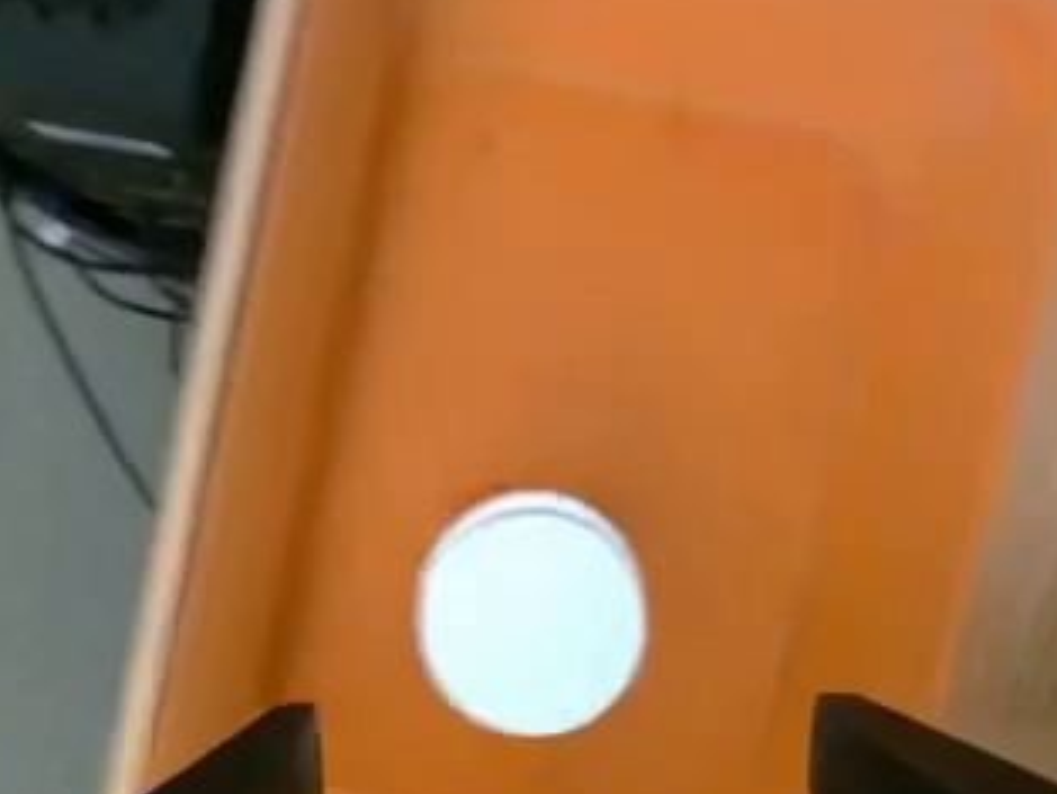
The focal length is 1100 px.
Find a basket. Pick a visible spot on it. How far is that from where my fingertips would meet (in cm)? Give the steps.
Where the fingertips would meet: at (559, 735), depth: about 11.0 cm
Basket: at (957, 363), depth: about 19.4 cm
Forward = object depth - fingertip depth = 19.4 - 11.0 = 8.4 cm
Right of the fingertips: about 7.9 cm
Down from the fingertips: about -5.1 cm
Straight-line distance = sqrt(forward^2 + right^2 + down^2) = sqrt(8.4^2 + 7.9^2 + (-5.1)^2) = 12.6 cm
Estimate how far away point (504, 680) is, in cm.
17.2
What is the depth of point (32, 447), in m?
1.06
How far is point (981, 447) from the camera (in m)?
0.18
